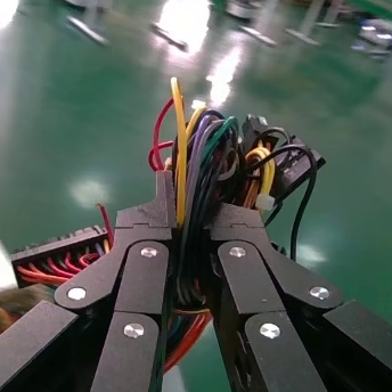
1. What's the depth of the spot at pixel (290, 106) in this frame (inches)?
138.2 inches.
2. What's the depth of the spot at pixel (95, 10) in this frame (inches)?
145.2 inches.
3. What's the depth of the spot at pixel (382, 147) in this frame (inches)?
134.1 inches.
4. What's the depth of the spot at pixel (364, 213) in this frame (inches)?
105.7 inches.
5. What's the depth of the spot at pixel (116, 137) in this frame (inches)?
96.3 inches.
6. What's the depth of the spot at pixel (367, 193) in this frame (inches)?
113.0 inches.
